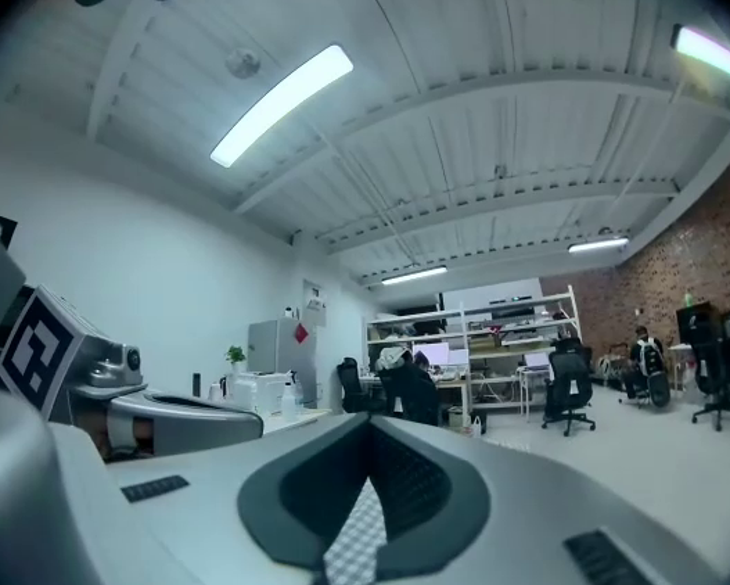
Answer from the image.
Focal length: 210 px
Of point column 240, row 225 and point column 366, row 276, the one farther from the camera is point column 366, row 276.
Of point column 273, row 315 and point column 435, row 168, the one farther from the camera is point column 273, row 315.
Of point column 536, row 268 and point column 388, row 383, the one farther from the camera is point column 536, row 268.
The photo places point column 416, row 186 at a depth of 2.15 meters.
Point column 240, row 225 and point column 388, row 383 sit about 2.44 meters from each other.
